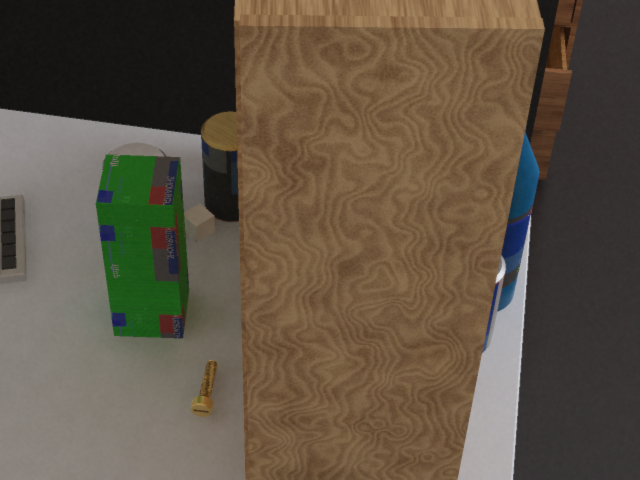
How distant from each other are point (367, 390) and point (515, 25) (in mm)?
380

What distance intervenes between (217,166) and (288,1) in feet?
2.112

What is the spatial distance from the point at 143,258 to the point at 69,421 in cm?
18.5

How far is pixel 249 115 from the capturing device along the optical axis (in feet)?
2.751

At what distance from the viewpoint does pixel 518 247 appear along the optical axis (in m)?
1.355

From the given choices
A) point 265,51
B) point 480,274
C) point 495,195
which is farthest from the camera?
point 480,274

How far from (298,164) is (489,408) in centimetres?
54.5

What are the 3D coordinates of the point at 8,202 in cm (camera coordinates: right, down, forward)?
(-36.6, -4.4, 149.3)

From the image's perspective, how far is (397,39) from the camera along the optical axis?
2.611 feet

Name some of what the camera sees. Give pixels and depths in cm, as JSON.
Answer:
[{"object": "block", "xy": [199, 222], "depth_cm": 146.5}, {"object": "bolt", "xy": [203, 399], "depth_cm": 129.7}]

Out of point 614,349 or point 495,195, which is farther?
point 614,349

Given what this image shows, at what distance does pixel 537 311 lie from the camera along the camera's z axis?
2449 mm

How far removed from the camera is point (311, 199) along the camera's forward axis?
2.940ft

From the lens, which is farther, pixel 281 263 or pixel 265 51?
pixel 281 263

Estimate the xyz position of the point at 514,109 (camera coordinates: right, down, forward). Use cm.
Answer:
(12.9, -8.6, 83.9)

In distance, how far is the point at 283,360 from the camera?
3.371 feet

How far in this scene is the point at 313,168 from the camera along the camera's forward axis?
2.869 ft

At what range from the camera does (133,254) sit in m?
1.285
